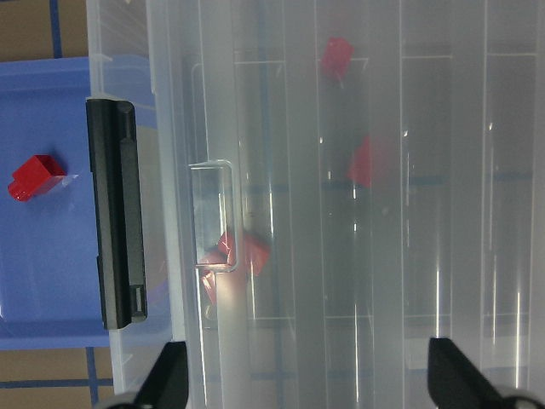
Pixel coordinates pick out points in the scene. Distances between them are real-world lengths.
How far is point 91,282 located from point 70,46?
0.912ft

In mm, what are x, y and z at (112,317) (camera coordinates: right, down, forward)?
(-124, 85, 303)

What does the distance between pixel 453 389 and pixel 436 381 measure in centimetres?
1.5

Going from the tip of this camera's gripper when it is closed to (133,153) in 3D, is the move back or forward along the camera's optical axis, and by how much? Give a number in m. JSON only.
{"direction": "forward", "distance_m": 0.141}

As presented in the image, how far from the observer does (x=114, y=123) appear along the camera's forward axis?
0.965 feet

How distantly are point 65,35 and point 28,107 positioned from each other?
0.309 ft

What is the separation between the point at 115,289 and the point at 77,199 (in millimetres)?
214

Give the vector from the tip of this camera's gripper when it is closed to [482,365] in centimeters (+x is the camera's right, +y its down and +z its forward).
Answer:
(14.6, 6.5, 14.0)

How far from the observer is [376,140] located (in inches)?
11.18

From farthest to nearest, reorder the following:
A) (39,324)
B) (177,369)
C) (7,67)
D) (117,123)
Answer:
(39,324) → (7,67) → (117,123) → (177,369)

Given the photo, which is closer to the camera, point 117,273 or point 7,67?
point 117,273

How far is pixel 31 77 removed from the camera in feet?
1.437

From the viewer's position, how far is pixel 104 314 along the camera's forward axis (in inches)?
12.01

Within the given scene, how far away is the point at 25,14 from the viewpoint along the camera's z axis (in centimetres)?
45.0

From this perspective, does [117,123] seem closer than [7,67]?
Yes

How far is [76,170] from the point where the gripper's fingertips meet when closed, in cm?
40.6

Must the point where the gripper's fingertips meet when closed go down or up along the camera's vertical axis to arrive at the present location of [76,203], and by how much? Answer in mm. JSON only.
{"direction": "up", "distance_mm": 61}

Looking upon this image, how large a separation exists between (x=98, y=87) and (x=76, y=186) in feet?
0.709

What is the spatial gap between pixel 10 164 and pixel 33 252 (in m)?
0.109

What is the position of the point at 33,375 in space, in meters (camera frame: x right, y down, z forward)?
(-0.306, 0.215, 0.498)

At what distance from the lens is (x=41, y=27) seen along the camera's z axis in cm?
45.1

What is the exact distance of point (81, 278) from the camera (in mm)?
480

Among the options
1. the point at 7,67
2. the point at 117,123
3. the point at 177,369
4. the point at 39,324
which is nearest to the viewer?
the point at 177,369

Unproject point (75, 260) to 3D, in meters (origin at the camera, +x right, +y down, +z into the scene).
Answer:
(-0.241, 0.066, 0.478)

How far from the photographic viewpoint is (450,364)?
126 millimetres

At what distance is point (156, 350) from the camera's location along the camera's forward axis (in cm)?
35.2

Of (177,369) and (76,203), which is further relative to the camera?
(76,203)
